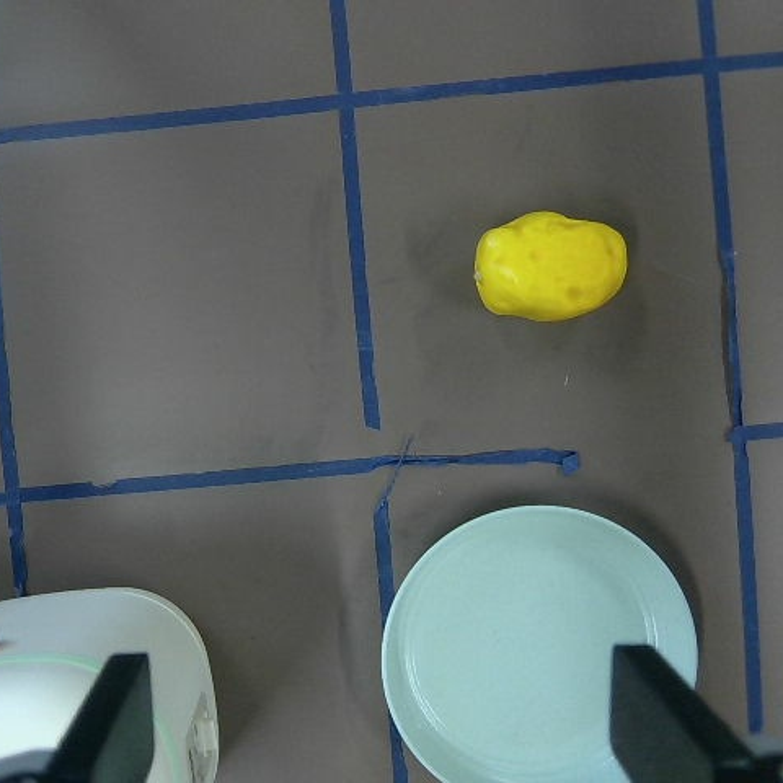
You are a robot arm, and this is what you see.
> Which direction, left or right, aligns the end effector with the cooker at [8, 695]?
left
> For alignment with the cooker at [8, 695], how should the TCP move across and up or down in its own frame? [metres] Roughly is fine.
left: 0.15, down: 0.09
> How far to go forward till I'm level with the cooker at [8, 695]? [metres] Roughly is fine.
0.16
